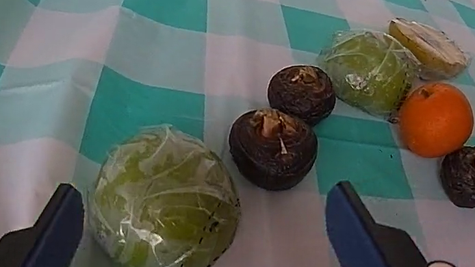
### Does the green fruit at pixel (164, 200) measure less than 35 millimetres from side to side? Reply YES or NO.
NO.

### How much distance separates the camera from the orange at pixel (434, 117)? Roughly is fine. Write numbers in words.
One hundred ninety-nine millimetres.

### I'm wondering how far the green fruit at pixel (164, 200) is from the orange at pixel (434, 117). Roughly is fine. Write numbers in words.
One hundred fifty millimetres.

